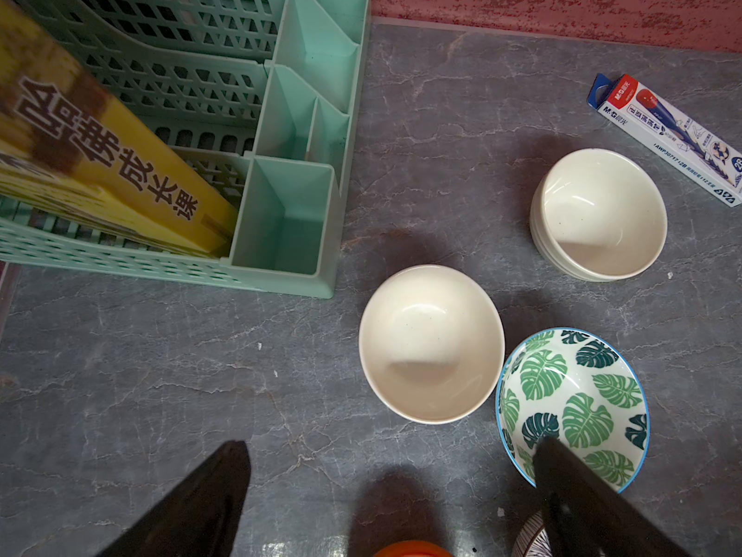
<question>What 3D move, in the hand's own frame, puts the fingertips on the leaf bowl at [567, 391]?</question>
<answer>The gripper should go 16.6 cm right, 13.4 cm down and 15.3 cm forward.</answer>
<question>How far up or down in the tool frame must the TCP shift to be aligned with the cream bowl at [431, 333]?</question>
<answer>It's 9.2 cm down.</answer>
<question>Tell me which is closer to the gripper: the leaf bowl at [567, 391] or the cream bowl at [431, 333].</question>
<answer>That's the cream bowl.</answer>
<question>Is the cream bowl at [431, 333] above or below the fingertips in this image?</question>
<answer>The cream bowl at [431, 333] appears above the fingertips in the image.</answer>
